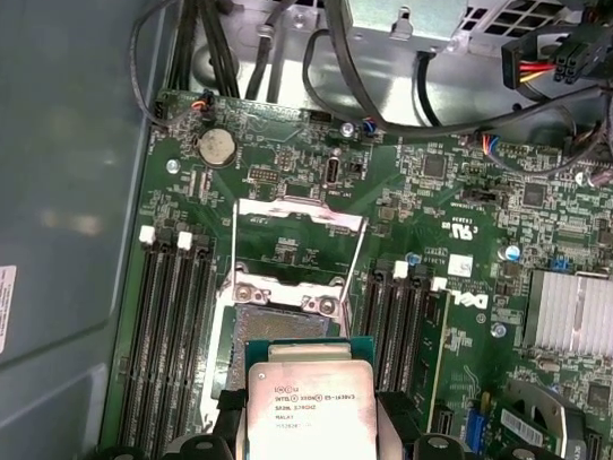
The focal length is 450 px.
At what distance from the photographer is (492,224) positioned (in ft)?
0.844

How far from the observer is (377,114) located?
22.7 cm

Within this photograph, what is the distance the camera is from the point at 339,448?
0.143 m

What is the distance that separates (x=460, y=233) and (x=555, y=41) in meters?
0.107

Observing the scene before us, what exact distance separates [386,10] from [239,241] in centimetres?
13.8

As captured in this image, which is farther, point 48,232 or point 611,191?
point 611,191

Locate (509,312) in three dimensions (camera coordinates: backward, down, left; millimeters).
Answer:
(-256, 46, -114)

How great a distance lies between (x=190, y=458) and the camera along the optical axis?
0.096 m

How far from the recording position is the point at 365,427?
0.144 m

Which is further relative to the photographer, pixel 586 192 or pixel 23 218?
pixel 586 192

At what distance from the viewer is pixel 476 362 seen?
0.254 m

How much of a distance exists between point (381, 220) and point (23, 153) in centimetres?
17.8

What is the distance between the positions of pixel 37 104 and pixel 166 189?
0.110 meters

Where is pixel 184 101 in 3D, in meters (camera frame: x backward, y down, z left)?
(-0.253, -0.074, 0.070)

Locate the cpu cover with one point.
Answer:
(303, 211)

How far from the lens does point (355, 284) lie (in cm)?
25.2

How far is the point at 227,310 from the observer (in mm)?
247

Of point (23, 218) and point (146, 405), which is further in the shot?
point (146, 405)
